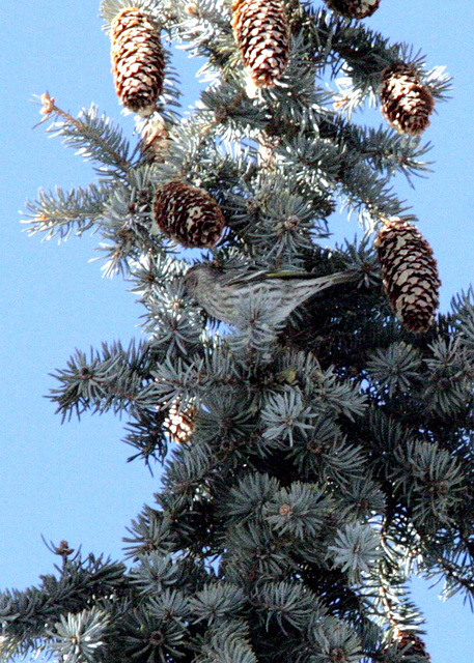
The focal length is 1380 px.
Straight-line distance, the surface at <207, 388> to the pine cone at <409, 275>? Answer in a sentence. A straight line from the surface at <207, 388> to the pine cone at <409, 275> would be 6.6 inches long.
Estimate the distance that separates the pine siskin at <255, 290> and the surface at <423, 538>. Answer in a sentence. The vector from the pine siskin at <255, 290> to the surface at <423, 538> has a length of 8.1 inches.
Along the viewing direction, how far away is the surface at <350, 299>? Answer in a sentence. The depth of the surface at <350, 299> is 40.6 inches.
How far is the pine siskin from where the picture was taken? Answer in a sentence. The z-distance from the camera to the pine siskin is 37.9 inches.
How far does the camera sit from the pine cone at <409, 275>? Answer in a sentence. Along the camera's viewing axis, the pine cone at <409, 275> is 37.9 inches out.
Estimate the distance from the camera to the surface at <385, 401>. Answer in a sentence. Seen from the camera, the surface at <385, 401> lies at a depth of 39.1 inches.
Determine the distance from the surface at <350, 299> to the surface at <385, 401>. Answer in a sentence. distance from the surface at <350, 299> to the surface at <385, 401> is roughly 3.4 inches
